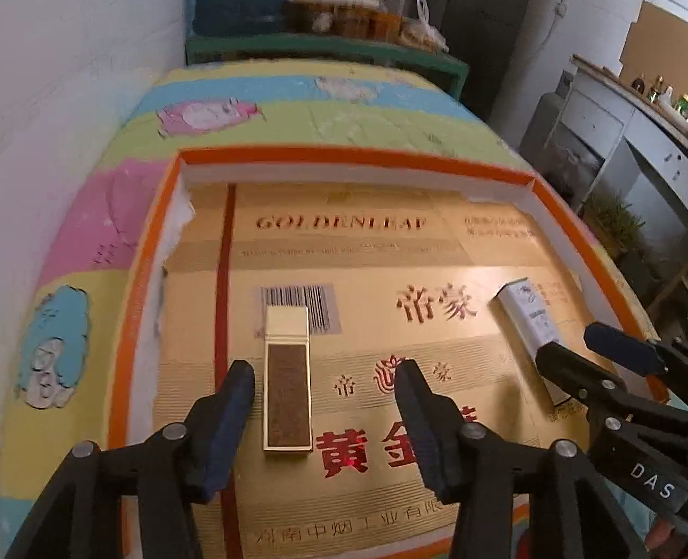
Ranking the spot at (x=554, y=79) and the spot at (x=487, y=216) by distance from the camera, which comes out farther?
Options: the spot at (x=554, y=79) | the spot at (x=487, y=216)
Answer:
the spot at (x=554, y=79)
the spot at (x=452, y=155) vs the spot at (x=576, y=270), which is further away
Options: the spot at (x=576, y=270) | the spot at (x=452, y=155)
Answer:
the spot at (x=452, y=155)
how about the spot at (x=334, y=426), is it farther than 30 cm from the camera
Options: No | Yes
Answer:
No
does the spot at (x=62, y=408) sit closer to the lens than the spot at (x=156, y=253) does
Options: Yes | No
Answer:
Yes
